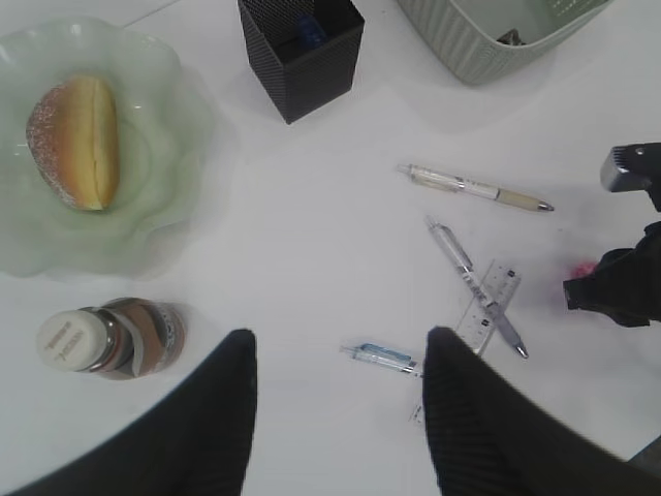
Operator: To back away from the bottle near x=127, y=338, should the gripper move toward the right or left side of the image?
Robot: right
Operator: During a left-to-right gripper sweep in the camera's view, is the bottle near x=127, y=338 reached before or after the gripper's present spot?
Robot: before
